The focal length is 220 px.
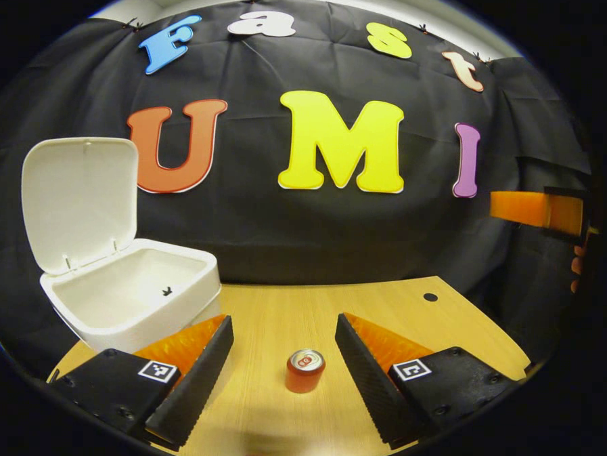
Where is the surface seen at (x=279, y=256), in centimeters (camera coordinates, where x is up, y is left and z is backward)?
(-8.5, 6.2, -56.1)

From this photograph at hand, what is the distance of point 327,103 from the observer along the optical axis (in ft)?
1.540

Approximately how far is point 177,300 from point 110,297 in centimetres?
17.4

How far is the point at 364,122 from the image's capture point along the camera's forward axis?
0.491m

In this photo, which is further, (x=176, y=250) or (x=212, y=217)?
(x=212, y=217)

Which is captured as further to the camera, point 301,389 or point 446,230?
point 446,230

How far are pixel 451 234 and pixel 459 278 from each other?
0.224 meters

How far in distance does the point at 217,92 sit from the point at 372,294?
30.82 inches

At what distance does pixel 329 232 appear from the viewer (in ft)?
1.807

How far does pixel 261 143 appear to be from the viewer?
0.477m

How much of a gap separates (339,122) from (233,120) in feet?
0.871

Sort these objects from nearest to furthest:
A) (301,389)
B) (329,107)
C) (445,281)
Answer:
(301,389)
(329,107)
(445,281)

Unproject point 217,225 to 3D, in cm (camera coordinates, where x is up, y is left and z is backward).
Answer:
(0.6, 21.4, -50.9)

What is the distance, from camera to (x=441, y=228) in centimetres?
60.6

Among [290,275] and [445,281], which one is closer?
[290,275]

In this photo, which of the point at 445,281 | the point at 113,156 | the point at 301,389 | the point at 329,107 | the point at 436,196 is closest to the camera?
the point at 113,156

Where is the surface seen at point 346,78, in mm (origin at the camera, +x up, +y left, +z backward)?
(472, -131, -459)

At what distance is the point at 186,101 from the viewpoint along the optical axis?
1.392 ft

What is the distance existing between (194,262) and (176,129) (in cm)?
42.3

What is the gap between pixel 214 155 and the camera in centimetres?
46.9

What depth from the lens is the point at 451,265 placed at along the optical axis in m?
0.669

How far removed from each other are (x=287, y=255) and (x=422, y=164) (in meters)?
0.483

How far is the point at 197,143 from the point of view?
456mm
